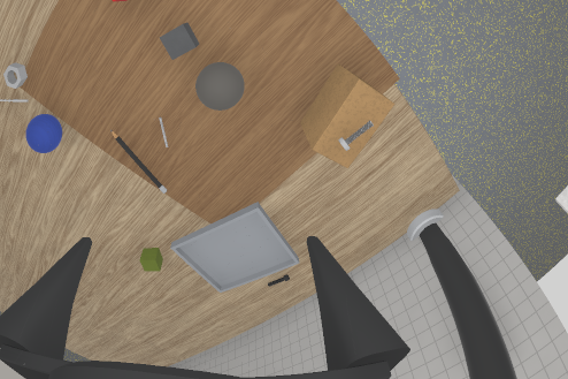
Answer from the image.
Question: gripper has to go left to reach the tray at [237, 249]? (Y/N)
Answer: N

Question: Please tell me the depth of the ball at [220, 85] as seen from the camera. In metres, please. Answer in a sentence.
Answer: It's 0.306 meters away.

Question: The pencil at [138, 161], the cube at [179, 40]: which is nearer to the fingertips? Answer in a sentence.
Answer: The cube is nearest.

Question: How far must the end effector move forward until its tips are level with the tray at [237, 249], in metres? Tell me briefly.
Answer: 0.272 meters ahead.

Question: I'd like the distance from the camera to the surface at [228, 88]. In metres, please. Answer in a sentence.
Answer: The camera is 0.310 meters from the surface at [228, 88].

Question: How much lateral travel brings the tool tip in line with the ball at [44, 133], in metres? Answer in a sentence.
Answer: It comes to 0.243 meters to the left.

